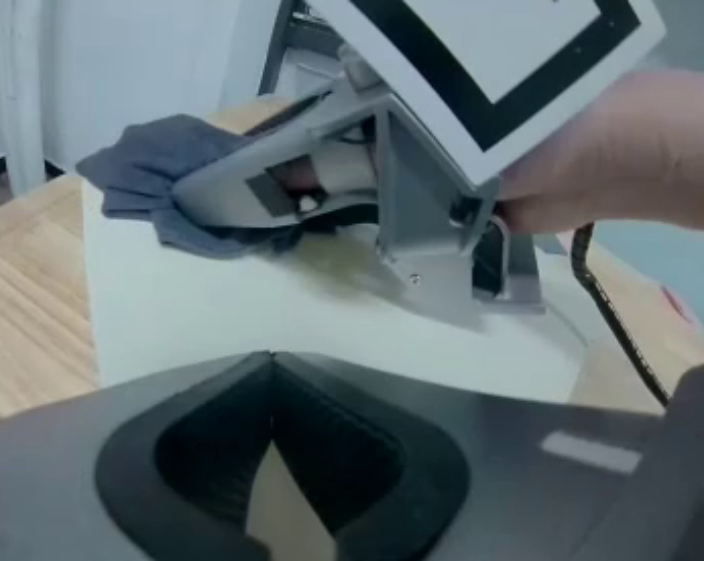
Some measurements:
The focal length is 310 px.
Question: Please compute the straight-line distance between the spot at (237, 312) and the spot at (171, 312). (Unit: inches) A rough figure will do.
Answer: approximately 1 in

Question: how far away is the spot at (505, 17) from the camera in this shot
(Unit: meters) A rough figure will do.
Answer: approximately 0.06 m

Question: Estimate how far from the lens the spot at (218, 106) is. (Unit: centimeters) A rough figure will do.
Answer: approximately 67 cm

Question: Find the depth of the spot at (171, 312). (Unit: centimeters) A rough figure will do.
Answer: approximately 11 cm

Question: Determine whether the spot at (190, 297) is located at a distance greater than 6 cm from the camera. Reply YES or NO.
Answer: YES

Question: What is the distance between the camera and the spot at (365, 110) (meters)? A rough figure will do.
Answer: approximately 0.09 m

